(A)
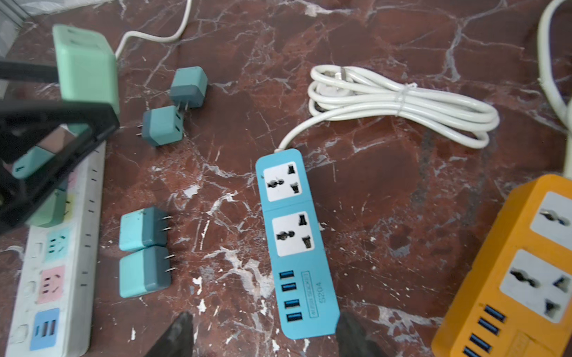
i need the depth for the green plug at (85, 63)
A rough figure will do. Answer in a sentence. The camera sees the green plug at (85, 63) at a depth of 4 inches.
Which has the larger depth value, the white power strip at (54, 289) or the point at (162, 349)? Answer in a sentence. Between the white power strip at (54, 289) and the point at (162, 349), the object deeper in the scene is the white power strip at (54, 289).
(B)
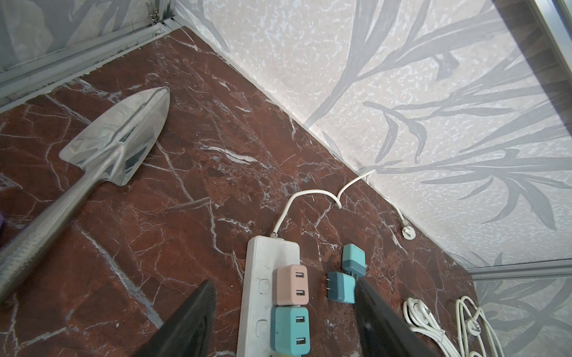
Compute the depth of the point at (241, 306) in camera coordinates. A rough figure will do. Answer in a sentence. The distance from the camera to the point at (241, 306) is 10 inches.
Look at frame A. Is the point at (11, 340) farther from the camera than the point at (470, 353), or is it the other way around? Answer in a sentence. Ranking the point at (11, 340) and the point at (470, 353) by depth, the farther comes out as the point at (11, 340).
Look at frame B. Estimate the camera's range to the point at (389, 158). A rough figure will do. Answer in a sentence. The scene depth at the point at (389, 158) is 21 inches.
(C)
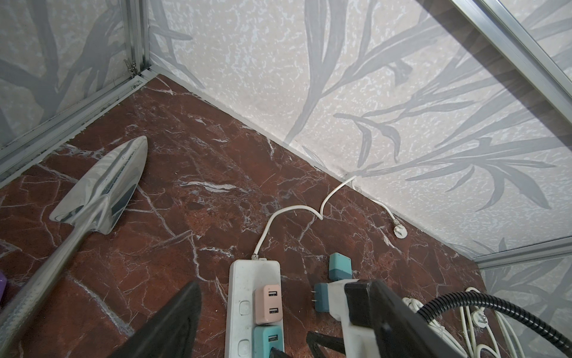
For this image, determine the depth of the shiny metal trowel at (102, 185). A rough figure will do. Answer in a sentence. The estimated depth of the shiny metal trowel at (102, 185) from the camera is 11 inches.
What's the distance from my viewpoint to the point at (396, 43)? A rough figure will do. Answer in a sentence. Looking through the camera, the point at (396, 43) is about 14 inches away.
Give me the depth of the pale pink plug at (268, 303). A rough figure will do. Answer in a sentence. The pale pink plug at (268, 303) is at a depth of 10 inches.
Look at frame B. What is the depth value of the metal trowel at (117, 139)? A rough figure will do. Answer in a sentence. The metal trowel at (117, 139) is at a depth of 10 inches.
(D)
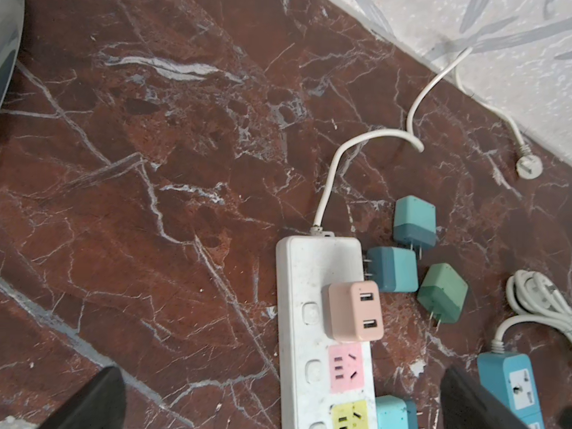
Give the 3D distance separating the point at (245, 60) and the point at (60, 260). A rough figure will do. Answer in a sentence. Between the point at (245, 60) and the point at (60, 260), the distance is 9 inches.
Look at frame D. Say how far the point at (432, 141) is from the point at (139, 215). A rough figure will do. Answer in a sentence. The 3D distance between the point at (432, 141) and the point at (139, 215) comes to 15 inches.
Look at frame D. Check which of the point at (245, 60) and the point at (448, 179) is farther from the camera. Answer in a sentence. Between the point at (245, 60) and the point at (448, 179), the more distant from the lens is the point at (448, 179).
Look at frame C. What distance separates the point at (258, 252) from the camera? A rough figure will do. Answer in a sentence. The point at (258, 252) lies at roughly 14 inches from the camera.
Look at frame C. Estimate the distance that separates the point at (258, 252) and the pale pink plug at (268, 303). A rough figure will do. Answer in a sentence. From the point at (258, 252) to the pale pink plug at (268, 303) it is 4 inches.
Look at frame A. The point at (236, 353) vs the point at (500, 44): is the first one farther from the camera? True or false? False.
